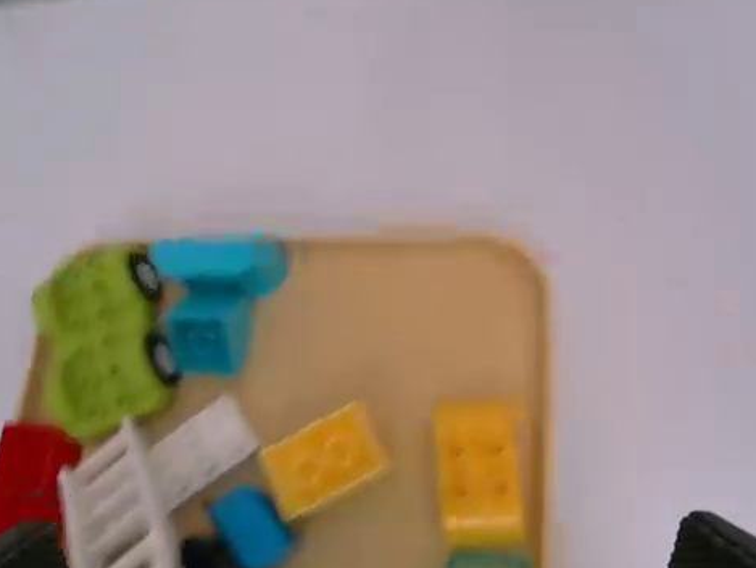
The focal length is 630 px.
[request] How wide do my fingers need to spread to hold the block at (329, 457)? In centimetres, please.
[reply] Approximately 3.3 centimetres
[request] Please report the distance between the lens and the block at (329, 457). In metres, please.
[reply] Approximately 0.274 metres
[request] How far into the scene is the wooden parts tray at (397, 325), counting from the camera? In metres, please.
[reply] Approximately 0.308 metres
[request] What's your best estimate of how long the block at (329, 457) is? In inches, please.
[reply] Approximately 1.9 inches
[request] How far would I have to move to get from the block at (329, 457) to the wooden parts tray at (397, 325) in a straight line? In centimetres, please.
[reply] Approximately 7.3 centimetres
